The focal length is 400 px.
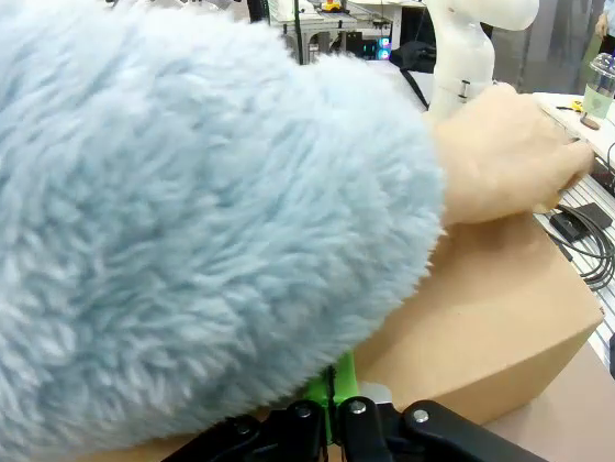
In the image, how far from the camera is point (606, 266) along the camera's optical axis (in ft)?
1.657

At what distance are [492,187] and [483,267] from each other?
5.0 centimetres

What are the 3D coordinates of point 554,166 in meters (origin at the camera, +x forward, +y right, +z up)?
(0.196, 0.141, 0.038)

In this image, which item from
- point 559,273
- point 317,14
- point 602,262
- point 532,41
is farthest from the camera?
point 532,41

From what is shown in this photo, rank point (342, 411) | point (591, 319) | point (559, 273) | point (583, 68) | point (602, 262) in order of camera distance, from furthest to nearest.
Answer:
point (583, 68) → point (602, 262) → point (559, 273) → point (591, 319) → point (342, 411)

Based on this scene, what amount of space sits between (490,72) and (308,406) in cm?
70.6

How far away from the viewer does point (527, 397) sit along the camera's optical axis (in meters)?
0.230

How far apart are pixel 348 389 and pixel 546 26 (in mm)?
3550

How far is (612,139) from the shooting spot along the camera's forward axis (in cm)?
76.6

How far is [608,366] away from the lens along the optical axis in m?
0.409

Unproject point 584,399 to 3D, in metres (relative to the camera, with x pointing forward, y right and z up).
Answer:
(0.241, 0.222, -0.131)

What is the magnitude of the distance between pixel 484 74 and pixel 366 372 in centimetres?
63.8

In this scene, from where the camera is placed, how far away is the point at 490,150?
0.653 ft

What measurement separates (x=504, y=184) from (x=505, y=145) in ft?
0.089

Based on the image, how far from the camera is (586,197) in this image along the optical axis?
688mm

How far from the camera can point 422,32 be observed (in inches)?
83.61

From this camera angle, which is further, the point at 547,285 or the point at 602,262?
the point at 602,262

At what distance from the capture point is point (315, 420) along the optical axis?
10.0cm

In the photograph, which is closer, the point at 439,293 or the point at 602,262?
the point at 439,293

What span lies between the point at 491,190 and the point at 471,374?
9.2 cm

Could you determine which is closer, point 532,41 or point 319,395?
point 319,395

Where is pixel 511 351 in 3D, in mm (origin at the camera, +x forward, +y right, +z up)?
(172, 101, -58)

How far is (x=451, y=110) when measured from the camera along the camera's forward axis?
0.676 metres
